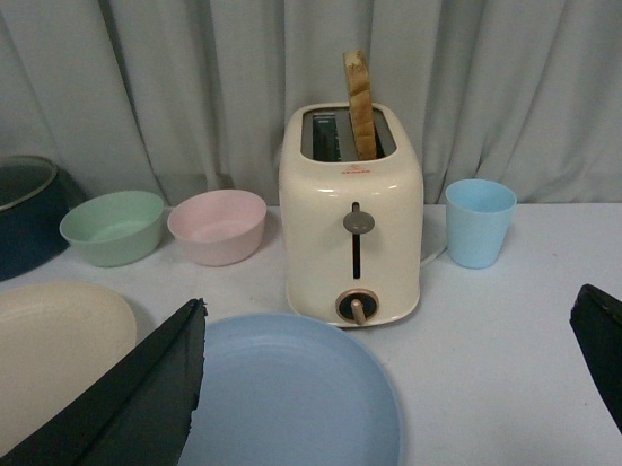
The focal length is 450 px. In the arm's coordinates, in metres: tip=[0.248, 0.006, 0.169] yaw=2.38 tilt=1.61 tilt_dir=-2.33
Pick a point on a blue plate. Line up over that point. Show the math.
Blue plate: at (295, 393)
Where the gripper would land: below the picture
Error right in the picture ~ -0.049 m
Error up in the picture ~ 0.177 m
Picture right, in the arm's axes = (cos(yaw), sin(yaw)) = (cos(2.38), sin(2.38)) = (-0.724, 0.690)
Picture up, in the arm's axes = (-sin(yaw), cos(yaw)) = (-0.690, -0.724)
Move = error right * picture right + error up * picture up = -0.049 * (-0.724, 0.690) + 0.177 * (-0.690, -0.724) = (-0.087, -0.162) m
Target = tip + move = (0.248, 0.006) + (-0.087, -0.162) = (0.161, -0.156) m
Length of the move = sqrt((-0.087)**2 + (-0.162)**2) = 0.184 m
Already lined up (within 0.02 m)? 0.184 >= 0.02, so no
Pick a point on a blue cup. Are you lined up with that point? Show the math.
Blue cup: at (485, 229)
Where the gripper would land: below the picture
Error right in the picture ~ 0.145 m
Error up in the picture ~ 0.328 m
Picture right, in the arm's axes = (cos(yaw), sin(yaw)) = (cos(2.38), sin(2.38)) = (-0.724, 0.690)
Picture up, in the arm's axes = (-sin(yaw), cos(yaw)) = (-0.690, -0.724)
Move = error right * picture right + error up * picture up = 0.145 * (-0.724, 0.690) + 0.328 * (-0.690, -0.724) = (-0.331, -0.137) m
Target = tip + move = (0.248, 0.006) + (-0.331, -0.137) = (-0.083, -0.131) m
Length of the move = sqrt((-0.331)**2 + (-0.137)**2) = 0.358 m
Lined up (within 0.02 m)? 0.358 >= 0.02, so no
